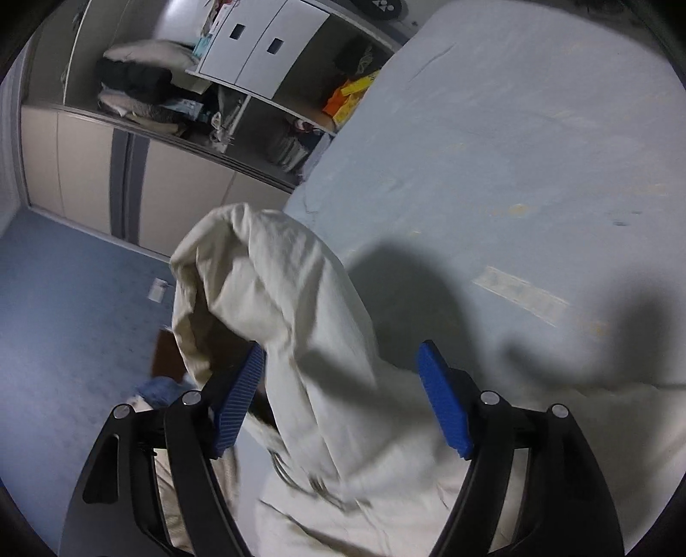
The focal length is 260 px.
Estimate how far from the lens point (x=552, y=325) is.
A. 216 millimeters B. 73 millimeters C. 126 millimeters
C
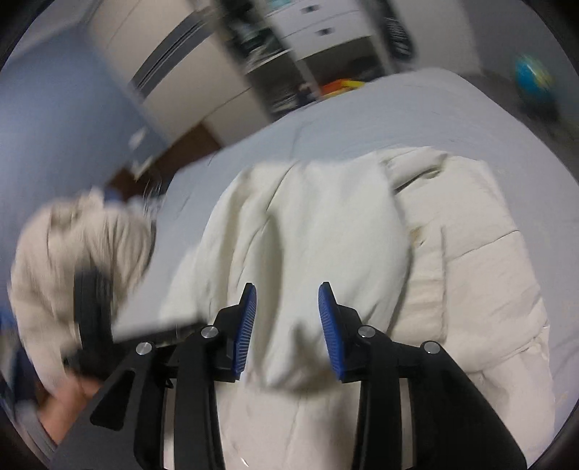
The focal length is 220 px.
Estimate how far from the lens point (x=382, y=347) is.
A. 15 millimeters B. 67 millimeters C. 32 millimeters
B
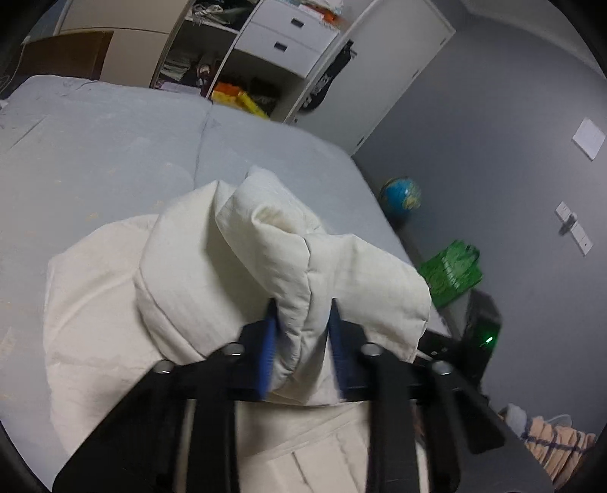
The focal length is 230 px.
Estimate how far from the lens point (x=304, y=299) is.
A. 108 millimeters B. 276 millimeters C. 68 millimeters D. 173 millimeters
A
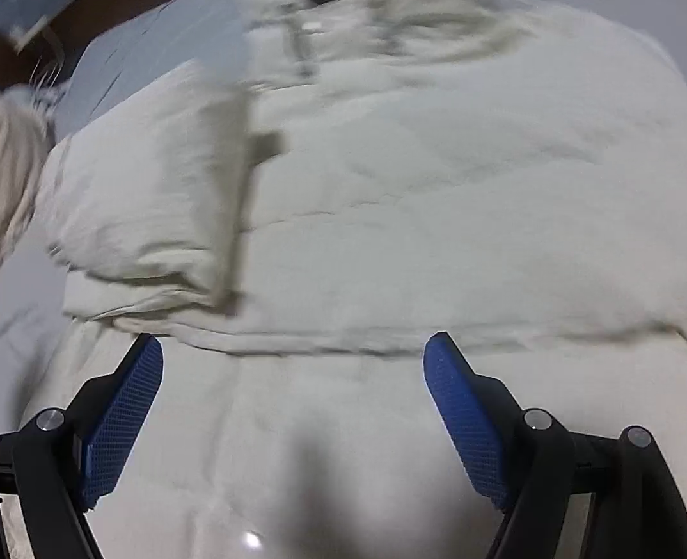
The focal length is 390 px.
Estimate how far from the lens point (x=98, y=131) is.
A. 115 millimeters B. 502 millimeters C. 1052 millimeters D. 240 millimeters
D
